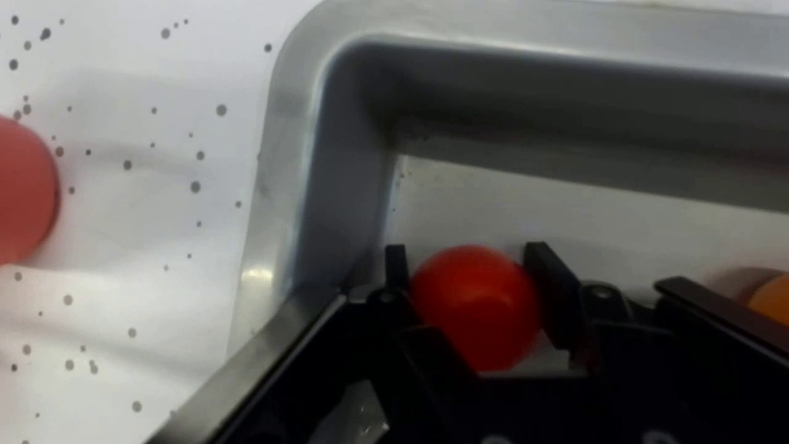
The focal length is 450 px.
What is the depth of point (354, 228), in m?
0.160
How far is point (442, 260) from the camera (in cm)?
15.3
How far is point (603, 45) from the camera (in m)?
0.108
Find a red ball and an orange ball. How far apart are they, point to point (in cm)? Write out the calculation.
Red ball: at (472, 288), depth ≈ 14.5 cm
Orange ball: at (768, 303), depth ≈ 13.1 cm
Gap in the image plane ≈ 8.4 cm
Depth gap = 14.5 - 13.1 = 1.4 cm
Straight-line distance = √(gap in the image plane² + depth gap²) = √(8.4² + 1.4²) = 8.5 cm
